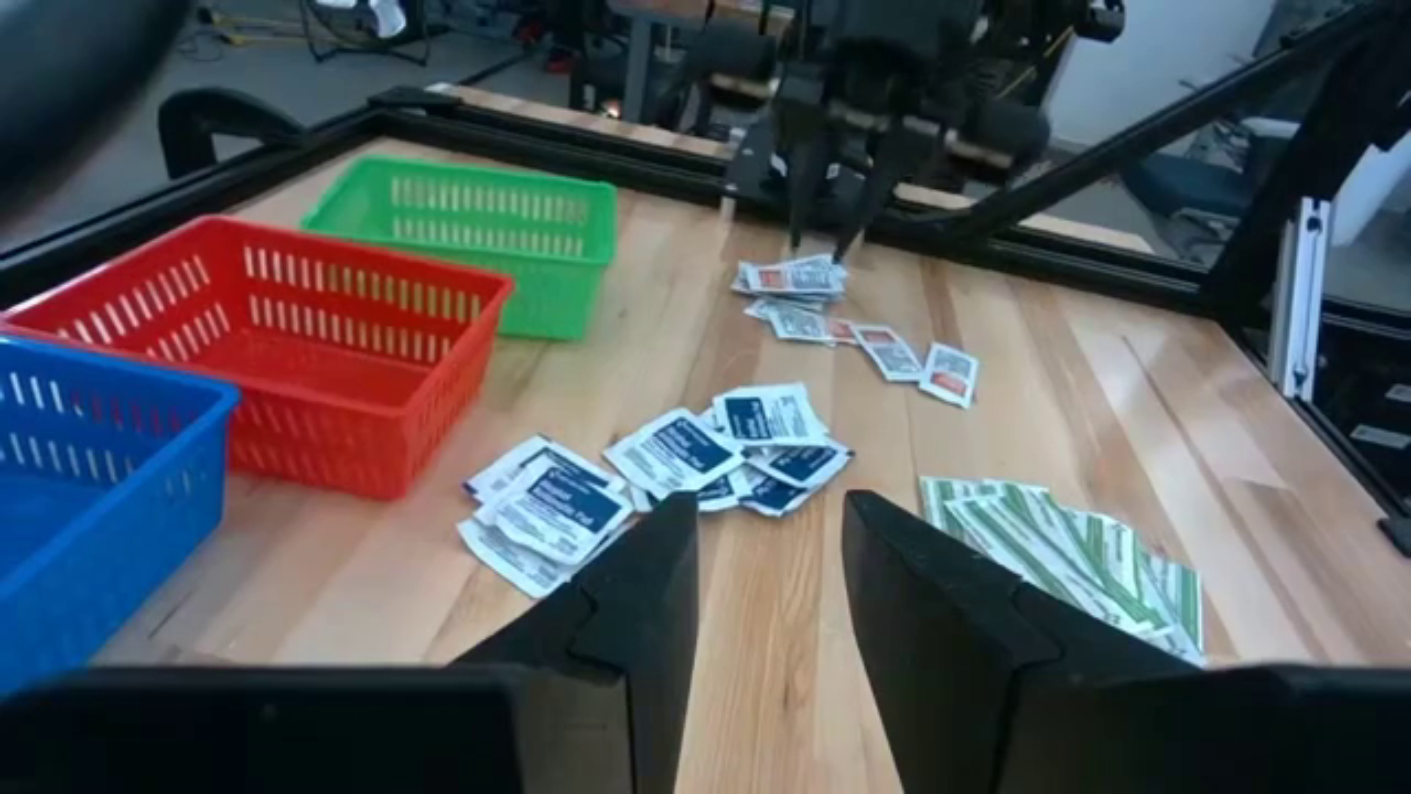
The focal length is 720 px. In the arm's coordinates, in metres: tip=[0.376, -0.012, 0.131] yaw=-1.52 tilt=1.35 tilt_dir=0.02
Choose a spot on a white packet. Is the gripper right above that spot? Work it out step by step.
White packet: pixel (953, 367)
Going straight down, the gripper lands: below the picture
Offset right in the picture ≈ 0.160 m
Offset up in the picture ≈ 0.311 m
Picture right, in the arm's axes = (cos(yaw), sin(yaw)) = (cos(-1.52), sin(-1.52)) = (0.051, -0.999)
Picture up, in the arm's axes = (-sin(yaw), cos(yaw)) = (0.999, 0.051)
Move = offset right × picture right + offset up × picture up = 0.160 × (0.051, -0.999) + 0.311 × (0.999, 0.051) = (0.319, -0.144) m
Target = tip + move = (0.376, -0.012) + (0.319, -0.144) = (0.695, -0.156) m
Length of the move = √(0.319² + (-0.144)²) = 0.350 m
Lined up (within 0.02 m)? 0.350 ≥ 0.02, so no
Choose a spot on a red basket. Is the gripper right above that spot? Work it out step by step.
Red basket: pixel (340, 327)
Going straight down, the gripper lands: below the picture
Offset right in the picture ≈ -0.182 m
Offset up in the picture ≈ 0.234 m
Picture right, in the arm's axes = (cos(yaw), sin(yaw)) = (cos(-1.52), sin(-1.52)) = (0.051, -0.999)
Picture up, in the arm's axes = (-sin(yaw), cos(yaw)) = (0.999, 0.051)
Move = offset right × picture right + offset up × picture up = -0.182 × (0.051, -0.999) + 0.234 × (0.999, 0.051) = (0.224, 0.194) m
Target = tip + move = (0.376, -0.012) + (0.224, 0.194) = (0.600, 0.182) m
Length of the move = √(0.224² + 0.194²) = 0.296 m
Lined up (within 0.02 m)? 0.296 ≥ 0.02, so no
